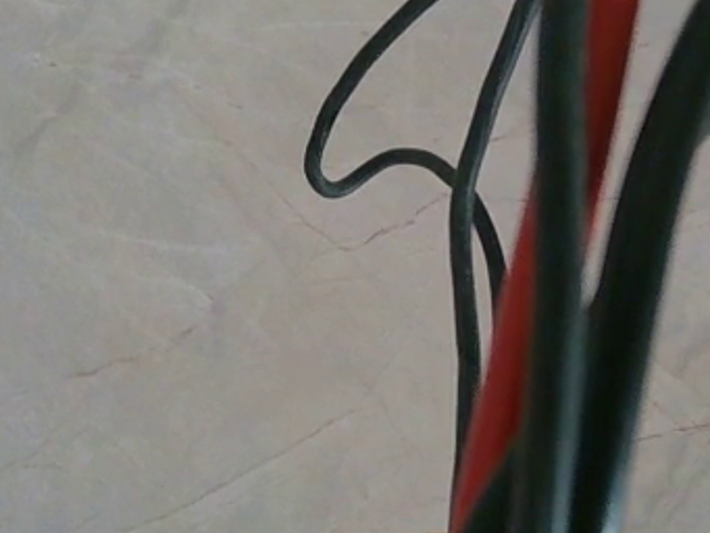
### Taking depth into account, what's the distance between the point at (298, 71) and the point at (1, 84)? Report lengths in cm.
11.2 cm

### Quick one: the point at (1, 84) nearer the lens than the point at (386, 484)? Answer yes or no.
no

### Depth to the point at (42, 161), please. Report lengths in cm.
29.4 cm from the camera.

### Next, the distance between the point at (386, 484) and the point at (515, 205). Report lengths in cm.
I'd say 9.2 cm.

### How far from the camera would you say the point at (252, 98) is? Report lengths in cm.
That's 27.0 cm.

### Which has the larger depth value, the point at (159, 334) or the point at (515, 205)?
The point at (159, 334) is deeper.

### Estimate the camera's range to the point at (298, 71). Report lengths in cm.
About 26.5 cm.

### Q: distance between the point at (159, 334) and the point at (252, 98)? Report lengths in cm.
Somewhere around 8.2 cm.

